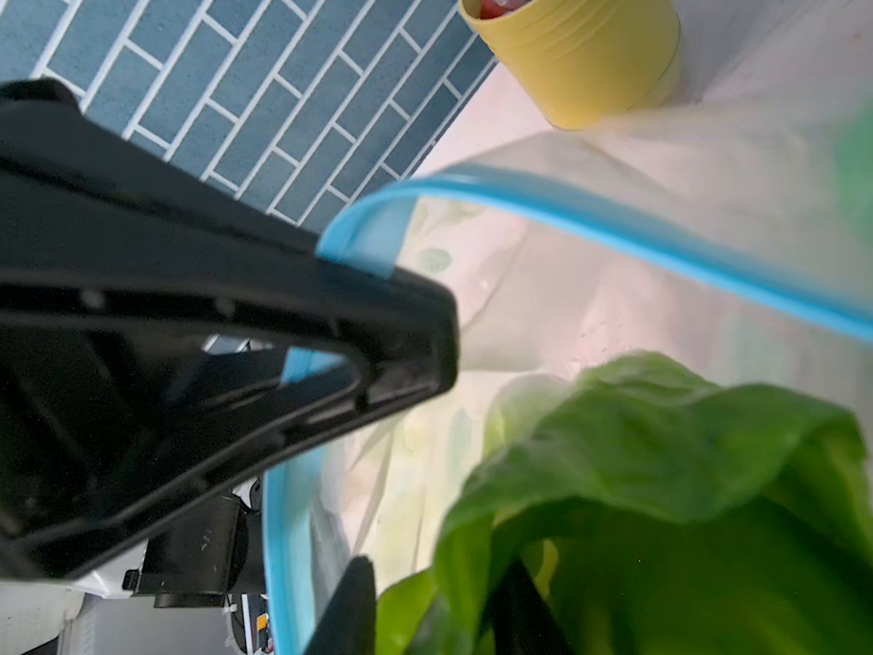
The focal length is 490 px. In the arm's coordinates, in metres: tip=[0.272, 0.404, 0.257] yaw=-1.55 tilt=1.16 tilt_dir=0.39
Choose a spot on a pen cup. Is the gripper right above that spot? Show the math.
Pen cup: at (590, 45)
Where the gripper would land: (721, 613)
Offset right in the picture: about 0.032 m, ignoring height (the point only appears left of the landing spot because of the viewpoint)
Offset up in the picture: about 0.280 m
Picture right, in the arm's axes = (cos(yaw), sin(yaw)) = (cos(-1.55), sin(-1.55)) = (0.021, -1.000)
Picture up, in the arm's axes = (-sin(yaw), cos(yaw)) = (1.000, 0.021)
Move = offset right * picture right + offset up * picture up = 0.032 * (0.021, -1.000) + 0.280 * (1.000, 0.021) = (0.281, -0.026) m
Target = tip + move = (0.272, 0.404) + (0.281, -0.026) = (0.553, 0.378) m
Distance to move = sqrt(0.281^2 + (-0.026)^2) = 0.282 m
Lined up (within 0.02 m)? 0.282 >= 0.02, so no
